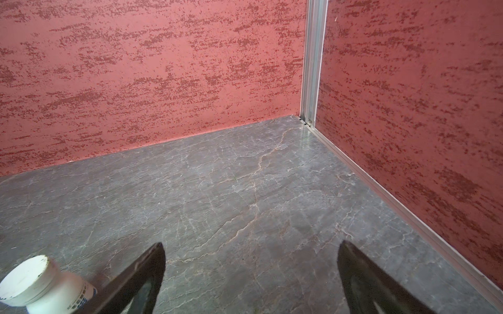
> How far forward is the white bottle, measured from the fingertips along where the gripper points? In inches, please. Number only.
0.9
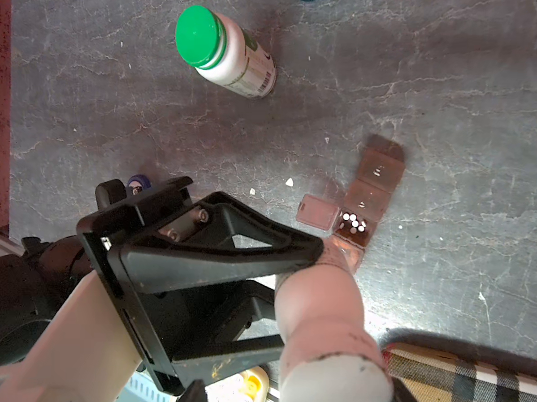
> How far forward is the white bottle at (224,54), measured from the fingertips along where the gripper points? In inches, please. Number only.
8.6
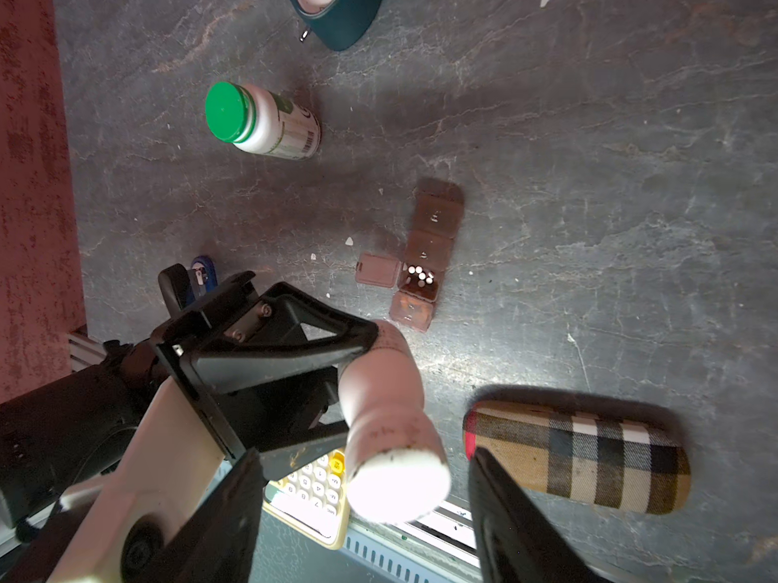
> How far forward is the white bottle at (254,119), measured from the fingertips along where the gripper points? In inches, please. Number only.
9.1
